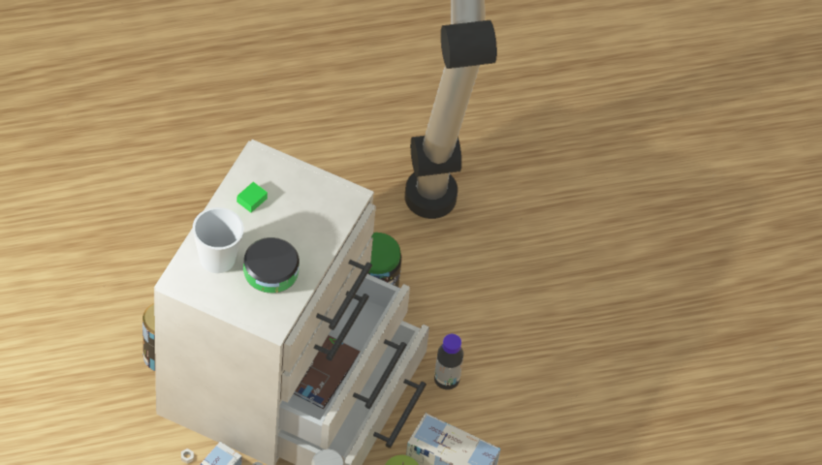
| Distance (the cup at pixel x=217, y=238, the bottle at pixel x=449, y=362) | 0.49 meters |
| range the block at pixel x=252, y=197 to the can at pixel x=270, y=264 | 0.14 meters |
| depth to the can at pixel x=270, y=264 | 4.44 meters |
| true distance the surface at x=545, y=211 to the surface at x=434, y=12 | 0.47 meters |
| the bottle at pixel x=449, y=362 range from camera | 4.74 meters |
| the surface at x=434, y=12 distance from lens | 5.25 meters |
| depth at the block at pixel x=252, y=197 | 4.53 meters |
| the cup at pixel x=217, y=238 camera depth | 4.48 meters |
